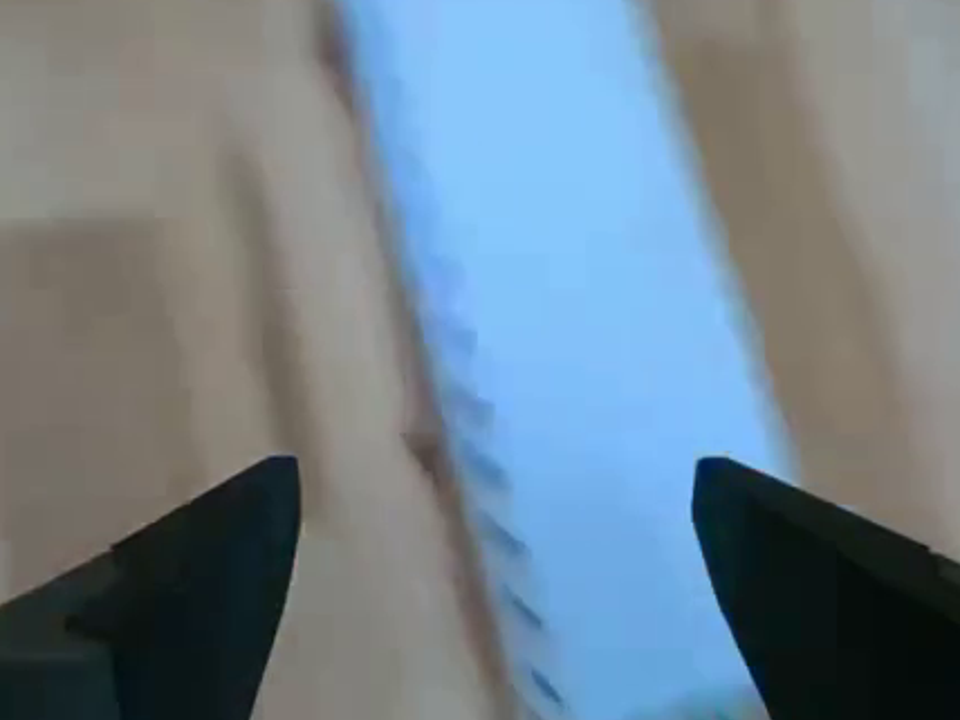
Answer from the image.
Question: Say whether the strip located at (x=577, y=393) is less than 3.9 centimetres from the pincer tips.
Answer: No

